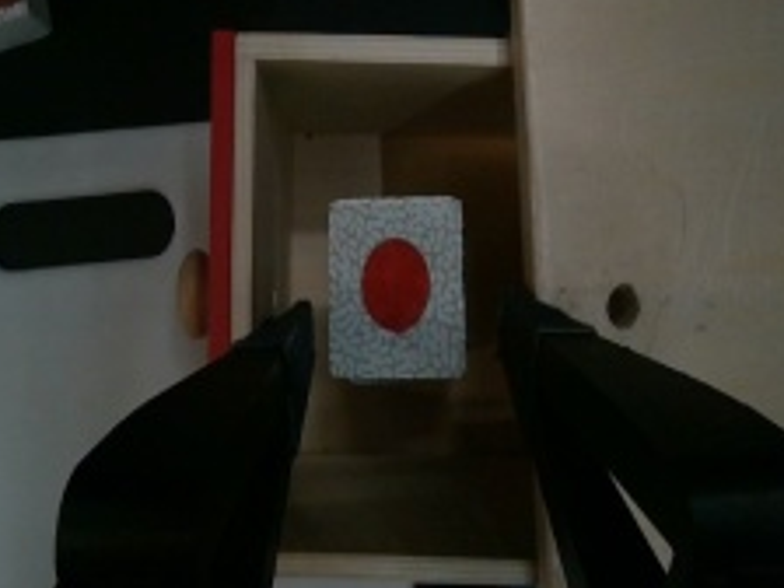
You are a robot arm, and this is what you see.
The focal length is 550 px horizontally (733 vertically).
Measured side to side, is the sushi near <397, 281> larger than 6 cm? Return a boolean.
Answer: False
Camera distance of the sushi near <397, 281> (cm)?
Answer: 15.6
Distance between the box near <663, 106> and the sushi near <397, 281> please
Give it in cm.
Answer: 8.1
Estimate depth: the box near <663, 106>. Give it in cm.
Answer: 14.8
